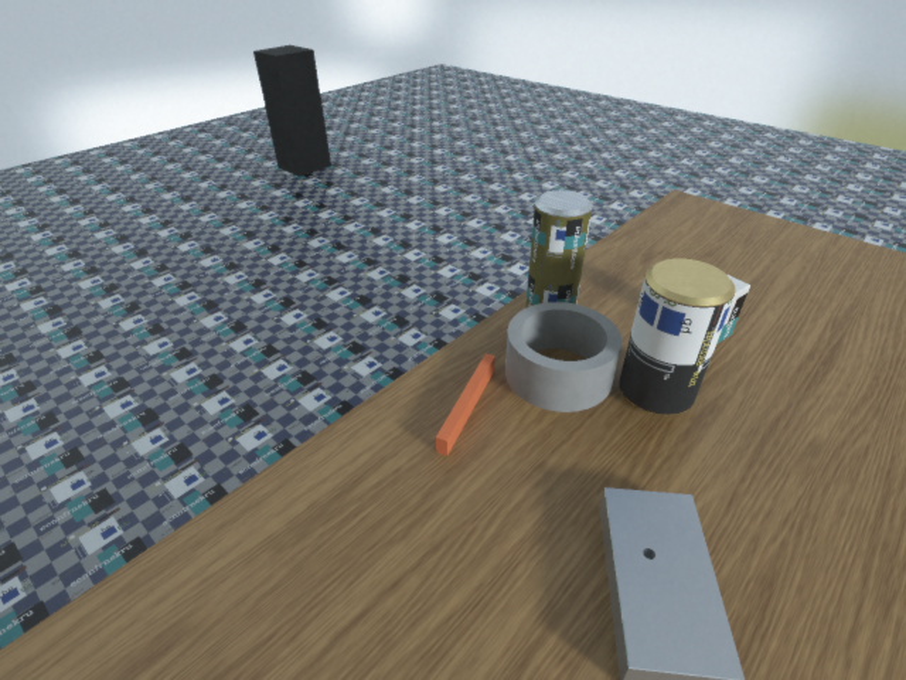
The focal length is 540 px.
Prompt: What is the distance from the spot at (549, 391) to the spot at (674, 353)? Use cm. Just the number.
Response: 10

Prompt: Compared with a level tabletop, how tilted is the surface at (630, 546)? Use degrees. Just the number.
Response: 0

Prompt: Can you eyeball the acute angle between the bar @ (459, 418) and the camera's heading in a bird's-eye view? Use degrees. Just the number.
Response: 24

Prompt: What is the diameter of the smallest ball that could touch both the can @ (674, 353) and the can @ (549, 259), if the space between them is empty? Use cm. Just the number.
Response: 8

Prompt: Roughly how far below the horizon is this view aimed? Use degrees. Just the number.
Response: 38

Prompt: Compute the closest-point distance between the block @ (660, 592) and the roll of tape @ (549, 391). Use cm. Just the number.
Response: 10

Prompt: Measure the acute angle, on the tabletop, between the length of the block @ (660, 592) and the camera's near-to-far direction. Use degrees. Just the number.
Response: 7

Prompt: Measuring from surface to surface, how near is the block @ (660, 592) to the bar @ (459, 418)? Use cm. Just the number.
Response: 12

